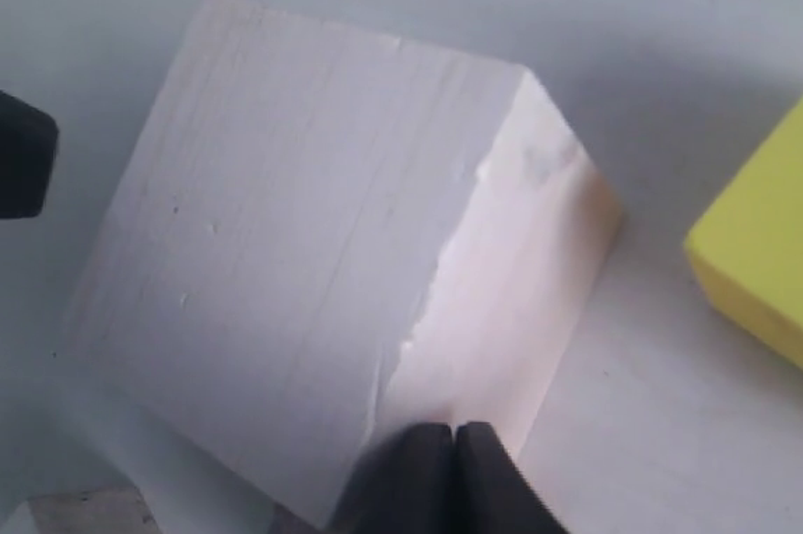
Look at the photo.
How wide is the large pale wooden cube at (356, 236), for grasping purposes, in inches? Answer in a sentence. Answer: In reality, the large pale wooden cube at (356, 236) is 4.2 in wide.
the depth at the yellow cube at (791, 253), in inches? Answer in a sentence. Answer: The depth of the yellow cube at (791, 253) is 4.2 in.
What depth would a depth sensor at the camera report for the large pale wooden cube at (356, 236), in inches? Answer in a sentence. Answer: The camera sees the large pale wooden cube at (356, 236) at a depth of 4.5 in.
